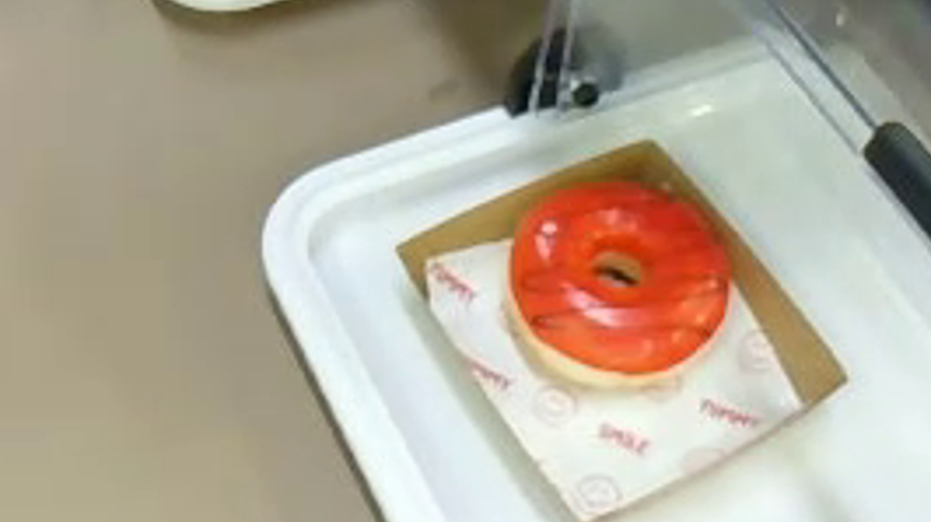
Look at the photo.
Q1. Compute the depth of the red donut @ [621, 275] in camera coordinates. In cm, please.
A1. Along the camera's viewing axis, the red donut @ [621, 275] is 50.8 cm out.

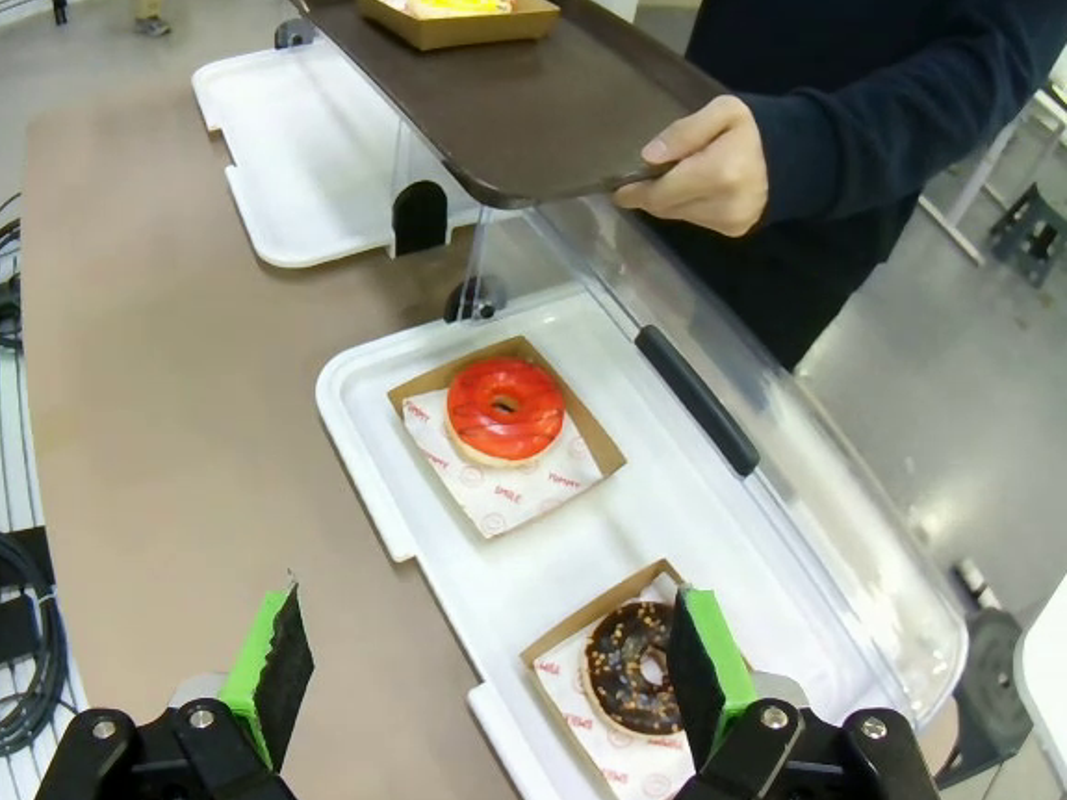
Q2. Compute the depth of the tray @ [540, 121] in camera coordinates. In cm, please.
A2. Along the camera's viewing axis, the tray @ [540, 121] is 41.0 cm out.

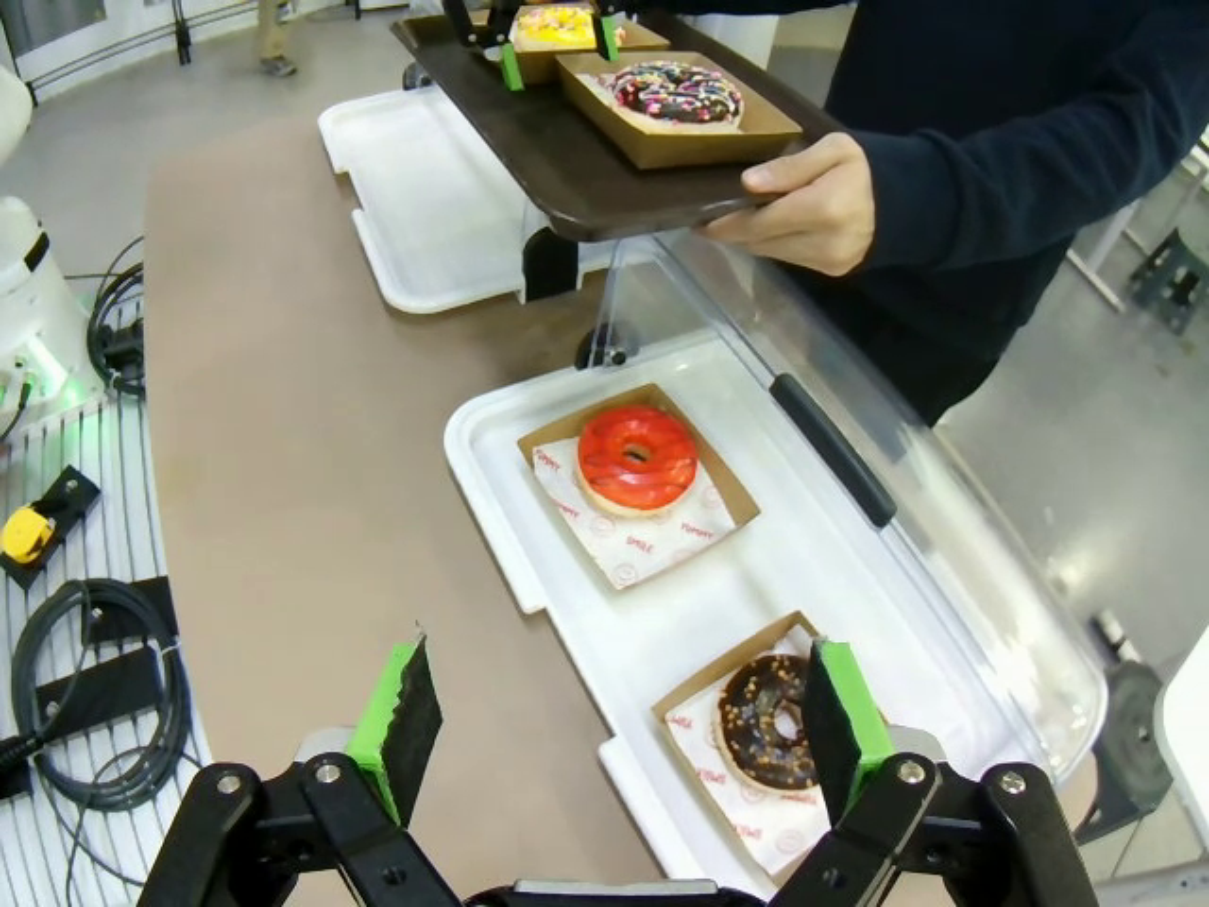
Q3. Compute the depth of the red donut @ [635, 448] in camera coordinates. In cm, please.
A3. Along the camera's viewing axis, the red donut @ [635, 448] is 50.8 cm out.

